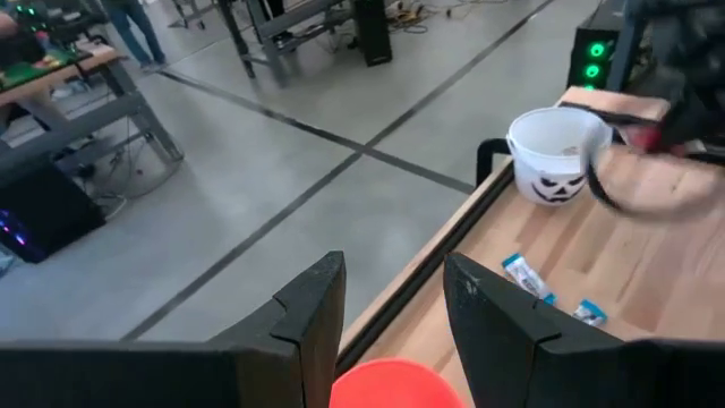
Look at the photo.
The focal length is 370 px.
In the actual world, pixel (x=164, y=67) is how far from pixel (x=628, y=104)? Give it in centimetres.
~512.1 cm
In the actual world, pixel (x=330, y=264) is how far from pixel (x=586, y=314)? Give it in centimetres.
~50.1 cm
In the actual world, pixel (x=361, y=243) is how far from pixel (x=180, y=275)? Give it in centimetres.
~97.9 cm
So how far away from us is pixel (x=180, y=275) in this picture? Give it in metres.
The depth is 1.924 m.
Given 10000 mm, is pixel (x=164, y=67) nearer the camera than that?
yes
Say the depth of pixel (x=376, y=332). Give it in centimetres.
About 52.0 cm.
